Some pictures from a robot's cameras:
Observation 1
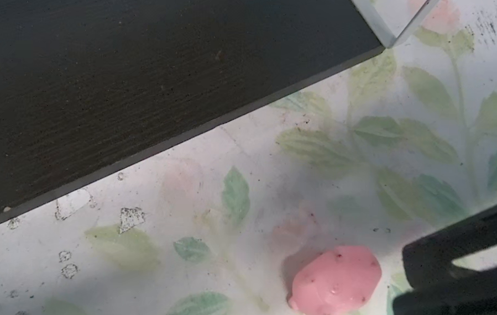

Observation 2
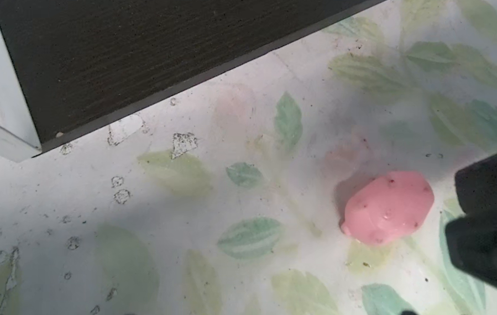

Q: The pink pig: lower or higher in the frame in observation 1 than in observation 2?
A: lower
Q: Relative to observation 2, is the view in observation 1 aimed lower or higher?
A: higher
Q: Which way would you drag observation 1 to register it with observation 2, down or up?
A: up
